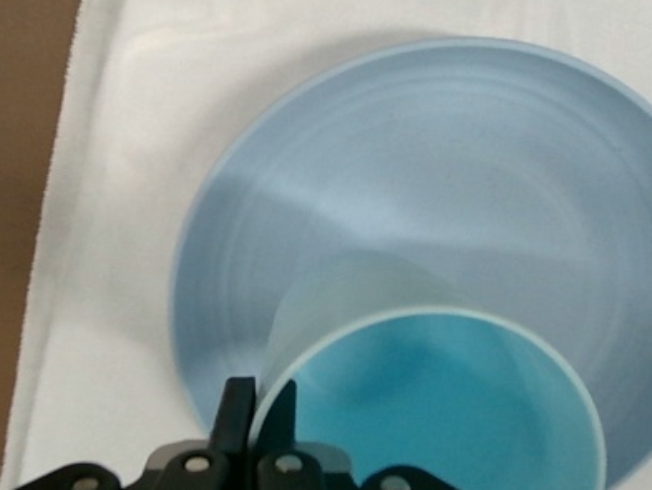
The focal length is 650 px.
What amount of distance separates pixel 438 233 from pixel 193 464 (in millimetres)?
145

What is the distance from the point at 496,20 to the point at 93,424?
22.3 cm

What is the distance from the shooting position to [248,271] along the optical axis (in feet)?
0.79

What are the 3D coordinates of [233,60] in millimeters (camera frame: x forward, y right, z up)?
(221, -33, 65)

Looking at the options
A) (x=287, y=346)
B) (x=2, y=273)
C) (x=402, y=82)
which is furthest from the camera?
(x=2, y=273)

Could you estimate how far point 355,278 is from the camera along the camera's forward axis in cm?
20.8

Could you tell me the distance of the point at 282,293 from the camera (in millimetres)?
244

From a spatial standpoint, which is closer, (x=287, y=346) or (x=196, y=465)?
(x=196, y=465)

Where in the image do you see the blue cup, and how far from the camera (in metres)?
(442, 414), 0.210 metres

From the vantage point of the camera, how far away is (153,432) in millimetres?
270

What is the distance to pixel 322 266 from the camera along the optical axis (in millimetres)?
237

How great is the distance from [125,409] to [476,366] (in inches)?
5.72

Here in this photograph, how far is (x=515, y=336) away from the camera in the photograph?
19.0 cm

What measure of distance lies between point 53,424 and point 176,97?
0.482 feet

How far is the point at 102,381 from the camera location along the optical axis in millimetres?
262

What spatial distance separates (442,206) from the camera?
239mm

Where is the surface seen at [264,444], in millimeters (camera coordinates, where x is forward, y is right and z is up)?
(135, -13, -41)

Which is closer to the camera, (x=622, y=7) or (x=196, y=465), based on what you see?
(x=196, y=465)
